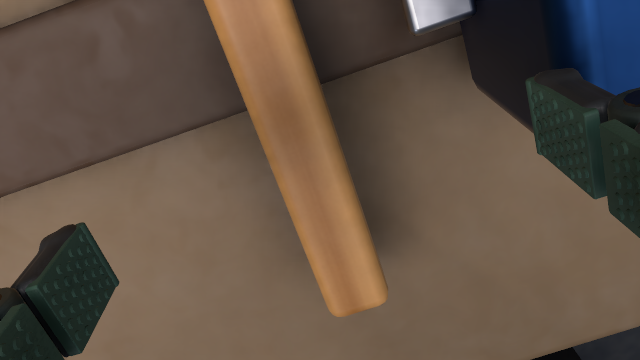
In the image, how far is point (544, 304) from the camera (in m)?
0.384

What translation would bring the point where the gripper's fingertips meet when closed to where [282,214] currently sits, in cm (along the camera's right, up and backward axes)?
(-2.0, -1.9, -17.0)

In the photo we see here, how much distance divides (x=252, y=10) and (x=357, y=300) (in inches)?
6.31

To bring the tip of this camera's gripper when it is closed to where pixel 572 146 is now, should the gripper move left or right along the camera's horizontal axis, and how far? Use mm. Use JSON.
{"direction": "right", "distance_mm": 67}

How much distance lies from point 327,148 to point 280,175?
1.04 inches

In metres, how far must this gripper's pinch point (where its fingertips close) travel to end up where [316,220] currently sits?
0.110

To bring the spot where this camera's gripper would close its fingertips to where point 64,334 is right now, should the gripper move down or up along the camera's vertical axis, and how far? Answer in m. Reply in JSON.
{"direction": "down", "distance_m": 0.039}

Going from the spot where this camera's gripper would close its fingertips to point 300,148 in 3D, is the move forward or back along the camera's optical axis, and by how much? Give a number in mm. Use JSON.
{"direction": "forward", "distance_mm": 91}

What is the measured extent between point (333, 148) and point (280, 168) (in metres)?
0.027

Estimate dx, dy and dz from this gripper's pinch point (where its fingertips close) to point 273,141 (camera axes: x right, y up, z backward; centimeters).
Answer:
(-1.8, 2.0, -8.9)

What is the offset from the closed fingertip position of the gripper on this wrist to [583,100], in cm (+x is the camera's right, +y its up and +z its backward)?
(6.7, 2.1, 3.7)

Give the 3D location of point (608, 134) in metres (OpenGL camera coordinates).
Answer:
(0.062, 0.010, -0.120)

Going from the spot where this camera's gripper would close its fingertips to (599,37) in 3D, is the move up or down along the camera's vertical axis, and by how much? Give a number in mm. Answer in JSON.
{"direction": "up", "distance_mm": 44}

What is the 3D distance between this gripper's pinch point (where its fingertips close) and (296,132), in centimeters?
9.1

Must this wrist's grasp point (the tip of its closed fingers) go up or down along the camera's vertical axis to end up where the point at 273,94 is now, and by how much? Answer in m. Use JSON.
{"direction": "up", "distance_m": 0.041}

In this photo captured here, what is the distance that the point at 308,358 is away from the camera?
38.9cm

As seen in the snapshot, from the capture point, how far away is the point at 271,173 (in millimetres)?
328

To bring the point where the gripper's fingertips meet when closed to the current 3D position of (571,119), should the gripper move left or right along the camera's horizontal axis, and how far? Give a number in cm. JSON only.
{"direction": "right", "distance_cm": 6.5}

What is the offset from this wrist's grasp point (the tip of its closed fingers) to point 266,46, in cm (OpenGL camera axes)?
(-2.0, 6.0, -7.0)

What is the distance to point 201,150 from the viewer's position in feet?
1.046
